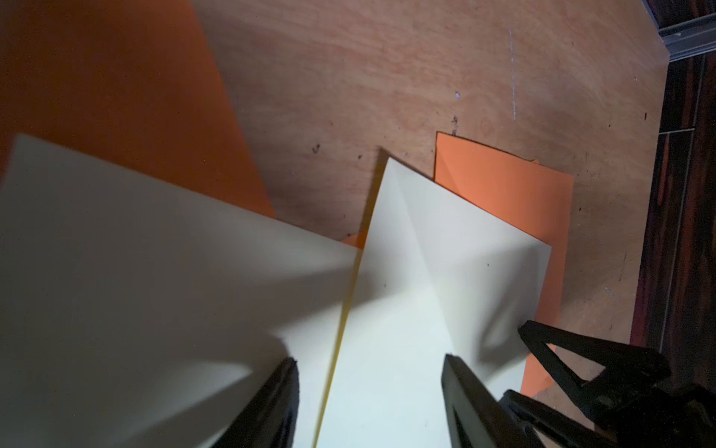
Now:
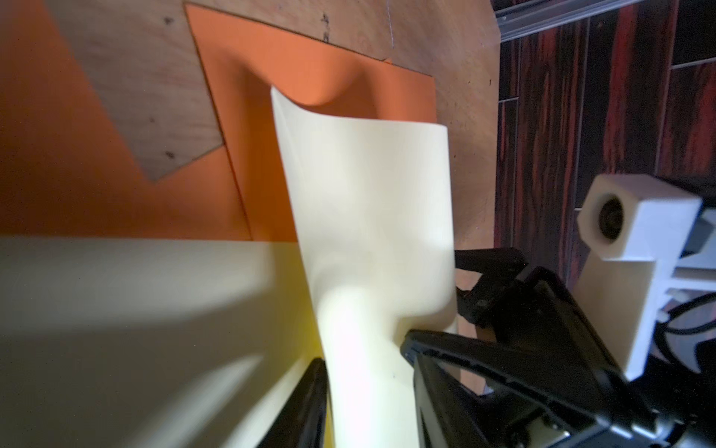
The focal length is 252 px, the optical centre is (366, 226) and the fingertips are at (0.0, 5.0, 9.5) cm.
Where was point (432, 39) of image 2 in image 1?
[561, 97]
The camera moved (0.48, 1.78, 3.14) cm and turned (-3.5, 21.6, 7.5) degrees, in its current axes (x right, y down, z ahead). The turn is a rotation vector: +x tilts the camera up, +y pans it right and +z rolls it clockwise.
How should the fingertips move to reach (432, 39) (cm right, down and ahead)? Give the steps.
Same point in image 1: (561, 97)
Lens distortion: small, but non-square pixels can throw off triangulation
Estimated depth ≈ 20.7 cm
Right of the camera ≈ 5.4 cm
Down from the camera ≈ -14.4 cm
From the fingertips = (right, down, depth) - fingertips = (5.4, -14.4, 20.7) - (0.0, 5.0, 9.5) = (5.4, -19.4, 11.2) cm
If I closed now, would that point be between the fingertips? no
